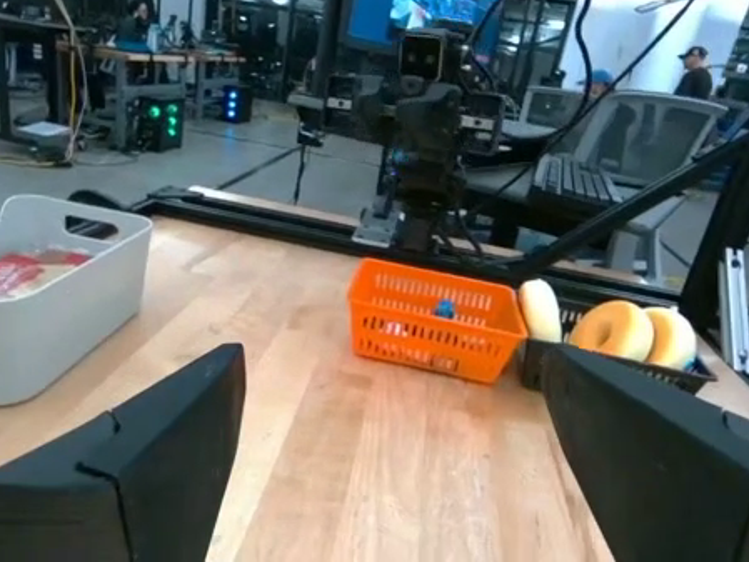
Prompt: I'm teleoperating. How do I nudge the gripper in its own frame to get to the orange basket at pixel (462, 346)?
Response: right: 3.5 inches, down: 6.4 inches, forward: 12.1 inches

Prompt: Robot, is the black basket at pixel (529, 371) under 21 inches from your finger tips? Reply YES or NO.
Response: YES

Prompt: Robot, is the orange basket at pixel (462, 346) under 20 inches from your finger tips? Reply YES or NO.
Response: YES

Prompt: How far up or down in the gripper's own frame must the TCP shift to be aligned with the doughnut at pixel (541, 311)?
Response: down: 5.4 inches

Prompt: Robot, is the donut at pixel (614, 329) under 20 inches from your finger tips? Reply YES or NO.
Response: YES

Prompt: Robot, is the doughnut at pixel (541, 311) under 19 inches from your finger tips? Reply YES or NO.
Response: YES

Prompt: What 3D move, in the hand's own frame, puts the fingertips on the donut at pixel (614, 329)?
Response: right: 9.0 inches, down: 6.2 inches, forward: 13.1 inches

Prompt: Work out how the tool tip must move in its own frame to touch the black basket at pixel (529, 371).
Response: right: 5.9 inches, down: 7.4 inches, forward: 12.3 inches

